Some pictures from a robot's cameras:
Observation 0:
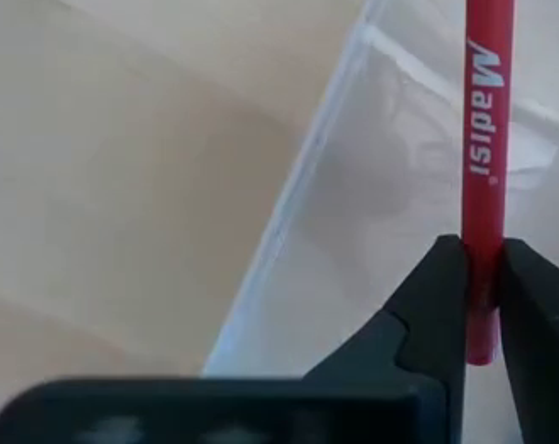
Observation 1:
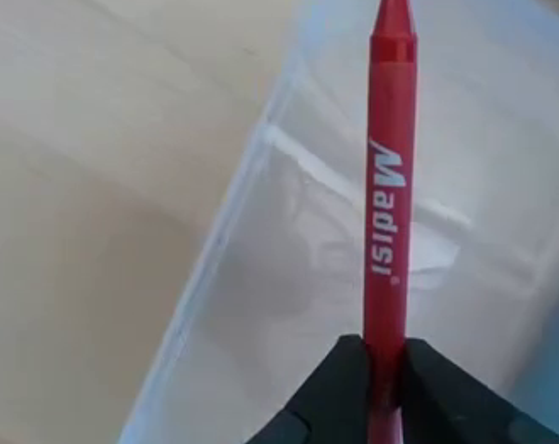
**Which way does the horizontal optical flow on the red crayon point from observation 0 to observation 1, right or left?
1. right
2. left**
2

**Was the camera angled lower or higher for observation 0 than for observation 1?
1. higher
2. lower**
2

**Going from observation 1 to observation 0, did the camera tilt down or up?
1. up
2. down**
2

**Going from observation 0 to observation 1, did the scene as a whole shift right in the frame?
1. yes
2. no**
2

